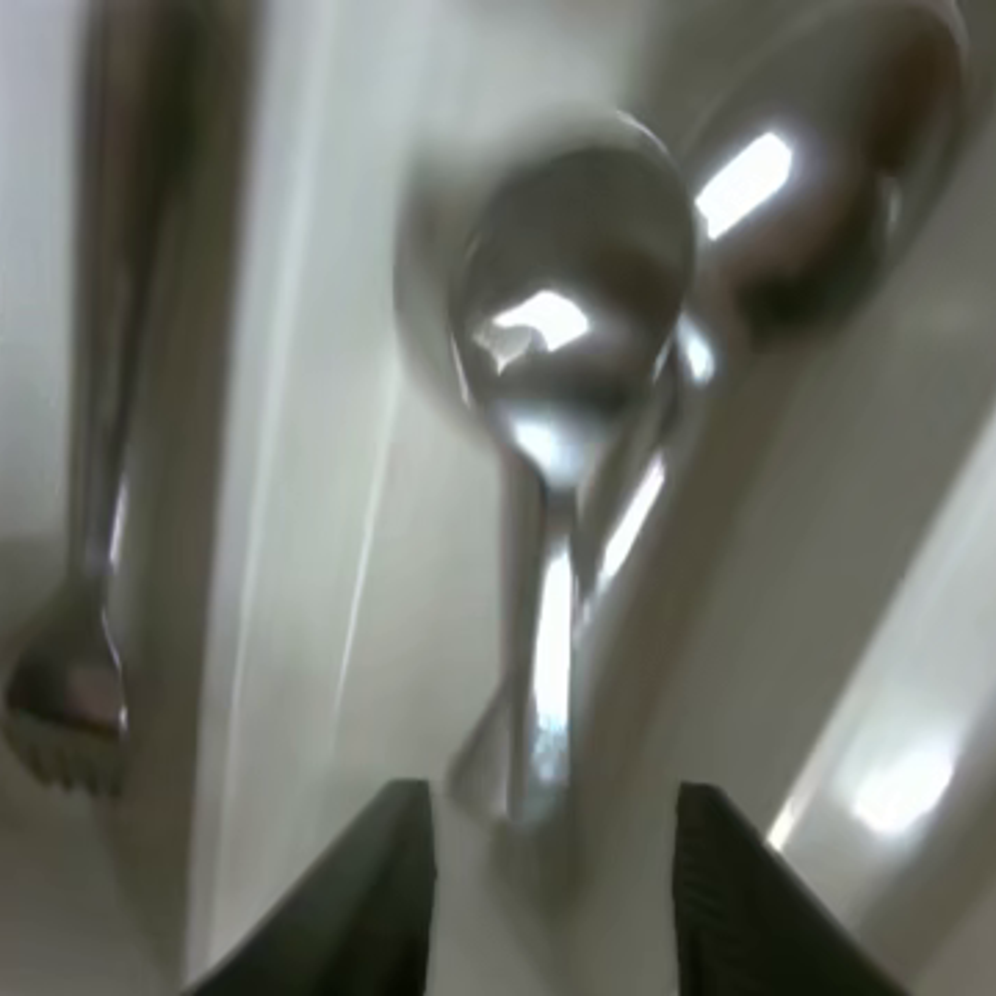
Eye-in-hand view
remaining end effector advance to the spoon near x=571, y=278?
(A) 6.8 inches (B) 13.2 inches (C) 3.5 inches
C
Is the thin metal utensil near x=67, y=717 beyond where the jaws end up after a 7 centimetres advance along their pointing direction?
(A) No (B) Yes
B
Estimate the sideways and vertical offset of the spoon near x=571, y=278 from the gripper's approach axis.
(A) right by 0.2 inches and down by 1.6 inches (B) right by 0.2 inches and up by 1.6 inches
B
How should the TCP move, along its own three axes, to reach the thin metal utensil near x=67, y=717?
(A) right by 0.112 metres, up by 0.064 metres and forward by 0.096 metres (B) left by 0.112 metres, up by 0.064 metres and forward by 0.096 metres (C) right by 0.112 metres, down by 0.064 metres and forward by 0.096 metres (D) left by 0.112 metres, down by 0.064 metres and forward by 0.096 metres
D
